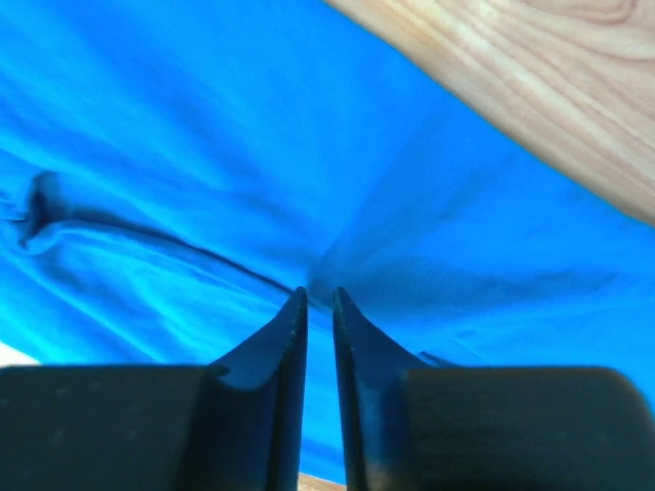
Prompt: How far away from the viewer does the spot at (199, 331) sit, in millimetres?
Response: 186 mm.

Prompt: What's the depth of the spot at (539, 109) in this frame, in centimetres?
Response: Around 11.9 cm.

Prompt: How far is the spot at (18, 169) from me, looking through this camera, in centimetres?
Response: Estimated at 13.1 cm.

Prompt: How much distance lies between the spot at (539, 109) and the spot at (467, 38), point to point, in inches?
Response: ~1.3 in

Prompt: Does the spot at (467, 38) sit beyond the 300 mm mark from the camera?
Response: no

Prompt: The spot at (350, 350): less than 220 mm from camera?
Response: yes

